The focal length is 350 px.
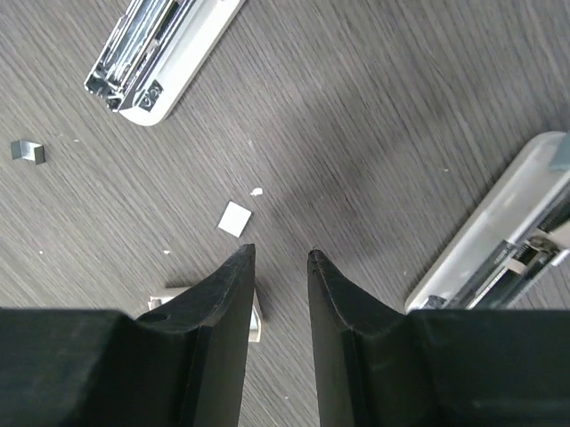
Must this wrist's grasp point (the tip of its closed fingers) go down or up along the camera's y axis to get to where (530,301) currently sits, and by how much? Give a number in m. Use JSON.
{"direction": "down", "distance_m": 0.024}

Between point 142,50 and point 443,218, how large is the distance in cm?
14.2

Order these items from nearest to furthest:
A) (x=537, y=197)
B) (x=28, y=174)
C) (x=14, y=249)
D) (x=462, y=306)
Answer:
(x=537, y=197), (x=462, y=306), (x=28, y=174), (x=14, y=249)

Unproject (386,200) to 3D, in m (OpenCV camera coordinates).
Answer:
(0.045, -0.006, 0.157)

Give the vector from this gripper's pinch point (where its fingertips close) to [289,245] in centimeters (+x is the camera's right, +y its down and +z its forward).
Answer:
(0.4, -0.2, 2.4)

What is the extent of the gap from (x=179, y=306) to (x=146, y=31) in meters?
0.100

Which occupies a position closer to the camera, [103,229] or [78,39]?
[78,39]

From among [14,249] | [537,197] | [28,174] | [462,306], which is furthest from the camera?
[14,249]

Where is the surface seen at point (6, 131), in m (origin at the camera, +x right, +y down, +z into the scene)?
(-0.139, -0.041, 0.172)

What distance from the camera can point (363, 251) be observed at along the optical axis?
16.9 centimetres

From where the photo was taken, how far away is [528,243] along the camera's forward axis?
4.97 inches

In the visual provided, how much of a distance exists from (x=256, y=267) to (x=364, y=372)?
131mm

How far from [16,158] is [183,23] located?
0.387ft

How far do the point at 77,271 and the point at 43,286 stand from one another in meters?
0.029

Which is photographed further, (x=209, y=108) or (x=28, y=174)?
(x=28, y=174)

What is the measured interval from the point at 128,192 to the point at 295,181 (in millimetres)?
85

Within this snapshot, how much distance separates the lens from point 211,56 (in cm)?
14.5

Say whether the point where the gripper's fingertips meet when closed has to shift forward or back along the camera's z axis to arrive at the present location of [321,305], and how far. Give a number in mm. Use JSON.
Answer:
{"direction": "back", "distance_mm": 61}

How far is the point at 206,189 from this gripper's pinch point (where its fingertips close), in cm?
5.0

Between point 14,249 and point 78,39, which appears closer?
point 78,39

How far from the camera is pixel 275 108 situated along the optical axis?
14.9cm

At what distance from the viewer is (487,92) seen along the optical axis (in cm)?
13.5

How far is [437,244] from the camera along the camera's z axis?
0.531ft

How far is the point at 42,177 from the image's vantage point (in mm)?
179

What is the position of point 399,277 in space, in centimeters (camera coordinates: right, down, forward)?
(5.6, 3.2, 17.1)

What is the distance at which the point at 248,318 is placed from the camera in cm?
12.1

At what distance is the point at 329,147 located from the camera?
0.152 metres
